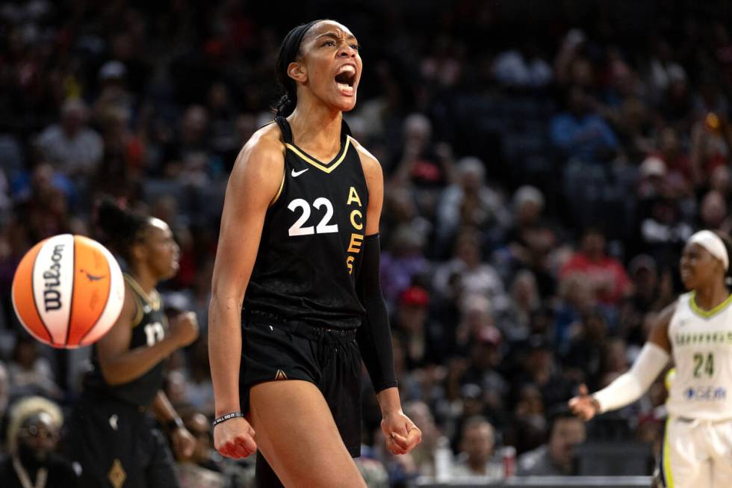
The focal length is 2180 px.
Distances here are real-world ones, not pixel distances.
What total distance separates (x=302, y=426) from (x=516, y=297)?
14643 mm

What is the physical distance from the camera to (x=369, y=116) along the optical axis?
25.3 m

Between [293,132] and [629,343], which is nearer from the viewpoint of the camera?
[293,132]

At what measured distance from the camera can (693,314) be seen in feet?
37.5

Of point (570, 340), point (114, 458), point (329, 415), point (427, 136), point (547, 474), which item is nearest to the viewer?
point (329, 415)

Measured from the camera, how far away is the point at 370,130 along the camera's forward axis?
24885mm

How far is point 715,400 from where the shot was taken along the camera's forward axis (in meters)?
11.0

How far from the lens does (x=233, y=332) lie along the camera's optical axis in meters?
6.88

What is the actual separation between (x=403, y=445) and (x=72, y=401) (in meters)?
9.73

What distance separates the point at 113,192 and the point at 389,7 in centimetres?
1120

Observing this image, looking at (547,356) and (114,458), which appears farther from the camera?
(547,356)

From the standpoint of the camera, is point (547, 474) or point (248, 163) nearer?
point (248, 163)

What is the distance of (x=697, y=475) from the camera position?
35.8 ft

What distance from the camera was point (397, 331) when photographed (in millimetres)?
19926

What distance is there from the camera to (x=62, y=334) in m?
10.4

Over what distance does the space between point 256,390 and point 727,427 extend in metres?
4.48

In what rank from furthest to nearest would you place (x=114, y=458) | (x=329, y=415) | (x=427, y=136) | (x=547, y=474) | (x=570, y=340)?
(x=427, y=136), (x=570, y=340), (x=547, y=474), (x=114, y=458), (x=329, y=415)

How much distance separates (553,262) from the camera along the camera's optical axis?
2248 centimetres

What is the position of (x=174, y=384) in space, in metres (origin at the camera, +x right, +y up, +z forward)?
(-1.48, -1.08, 16.85)

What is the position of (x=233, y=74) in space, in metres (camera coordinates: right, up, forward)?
(-1.51, 1.93, 24.79)

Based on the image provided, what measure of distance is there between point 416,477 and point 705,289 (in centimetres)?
459

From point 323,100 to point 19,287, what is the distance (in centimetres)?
338

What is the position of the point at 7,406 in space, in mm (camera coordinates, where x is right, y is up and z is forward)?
(-2607, -1185, 15886)
